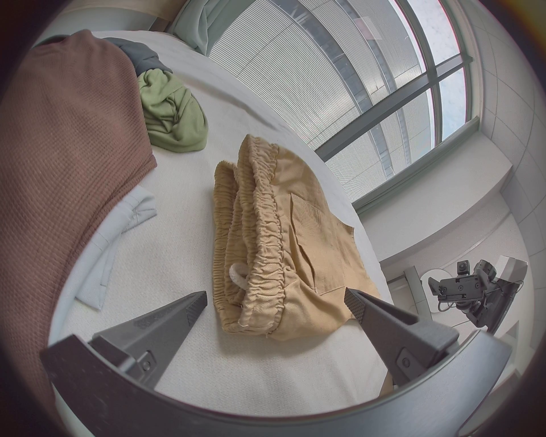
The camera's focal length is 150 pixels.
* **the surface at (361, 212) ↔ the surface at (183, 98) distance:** 2.19 meters
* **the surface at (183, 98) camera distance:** 0.13 meters
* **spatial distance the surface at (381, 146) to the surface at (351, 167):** 0.42 meters
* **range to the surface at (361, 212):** 1.86 meters
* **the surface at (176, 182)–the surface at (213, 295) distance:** 0.11 meters
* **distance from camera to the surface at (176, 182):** 0.12 meters
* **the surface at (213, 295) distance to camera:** 0.10 meters
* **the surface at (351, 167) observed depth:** 1.46 meters
